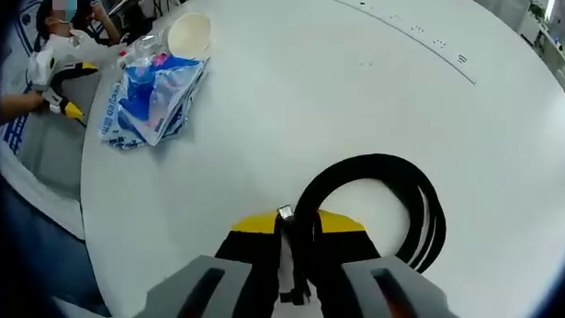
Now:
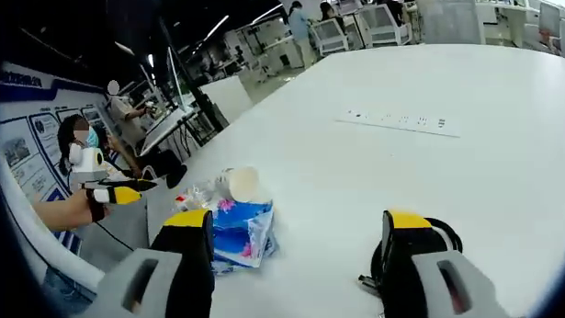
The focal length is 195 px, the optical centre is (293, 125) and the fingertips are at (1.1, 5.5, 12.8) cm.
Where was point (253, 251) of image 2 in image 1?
[153, 118]
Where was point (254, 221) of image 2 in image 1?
[167, 75]
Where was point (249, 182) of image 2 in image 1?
[198, 36]
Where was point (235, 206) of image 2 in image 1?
[167, 61]
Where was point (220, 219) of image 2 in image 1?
[146, 75]
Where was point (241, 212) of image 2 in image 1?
[166, 67]
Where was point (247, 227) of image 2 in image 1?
[154, 82]
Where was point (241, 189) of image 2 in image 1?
[188, 45]
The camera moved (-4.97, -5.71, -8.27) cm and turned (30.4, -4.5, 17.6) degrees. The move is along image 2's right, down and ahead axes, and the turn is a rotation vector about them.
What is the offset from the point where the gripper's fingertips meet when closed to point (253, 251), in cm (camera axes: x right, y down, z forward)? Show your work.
Match in image 1: (153, 118)
Lens distortion: too large to triangulate
Depth by eye: about 21.2 cm
Right of the camera: about -5.3 cm
Down from the camera: about 16.4 cm
Offset = (right, down, depth) - fingertips = (-5.3, 16.4, 21.2) - (1.1, 5.5, 12.8) = (-6.4, 10.9, 8.4) cm
Is that point where the fingertips would close? no
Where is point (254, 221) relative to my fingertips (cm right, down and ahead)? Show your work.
Match in image 1: (167, 75)
Lens distortion: too large to triangulate
Depth by eye: about 23.0 cm
Right of the camera: about -5.1 cm
Down from the camera: about 12.5 cm
Offset = (right, down, depth) - fingertips = (-5.1, 12.5, 23.0) - (1.1, 5.5, 12.8) = (-6.2, 7.0, 10.2) cm
Is that point where the fingertips would close? no
